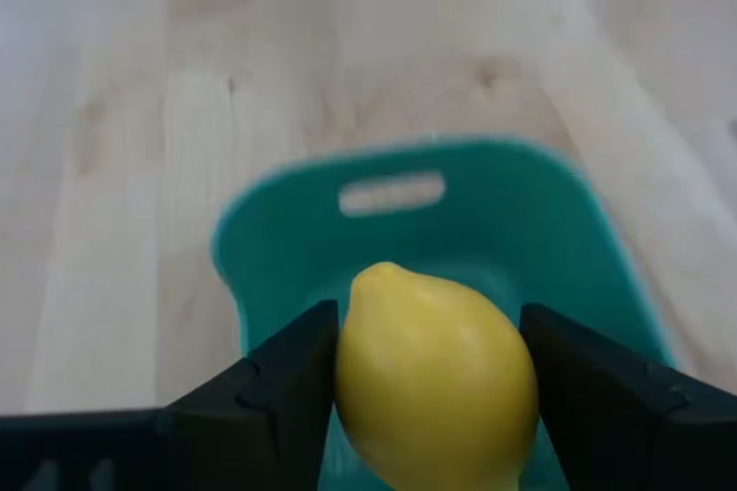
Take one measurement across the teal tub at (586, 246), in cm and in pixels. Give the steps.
True size: about 10.7 cm
Edges: (212, 241), (622, 252)
Size in the image = sqrt((622 - 212)^2 + (252 - 241)^2) = 410 px
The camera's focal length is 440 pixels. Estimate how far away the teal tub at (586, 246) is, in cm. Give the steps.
Distance from the camera = focal length * true size / size in the image = 440 * 10.7 / 410 = 11.5 cm
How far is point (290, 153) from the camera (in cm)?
20.7
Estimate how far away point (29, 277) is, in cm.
18.1
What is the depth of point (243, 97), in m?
0.224
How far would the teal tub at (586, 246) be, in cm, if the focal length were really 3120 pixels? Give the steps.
Distance from the camera = focal length * true size / size in the image = 3120 * 10.7 / 410 = 81.4 cm
